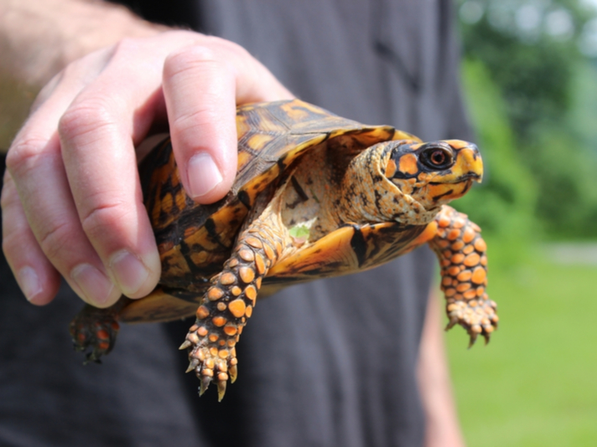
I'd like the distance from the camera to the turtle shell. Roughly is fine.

I'd say 0.24 m.

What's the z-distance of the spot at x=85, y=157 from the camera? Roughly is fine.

0.24 m or so.

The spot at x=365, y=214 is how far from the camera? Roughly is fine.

Roughly 0.25 m from the viewpoint.

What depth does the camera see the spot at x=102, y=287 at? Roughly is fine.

Looks like 0.25 m.

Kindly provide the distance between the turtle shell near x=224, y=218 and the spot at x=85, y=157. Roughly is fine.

Just about 0.05 m.

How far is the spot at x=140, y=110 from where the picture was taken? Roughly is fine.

Somewhere near 0.25 m.

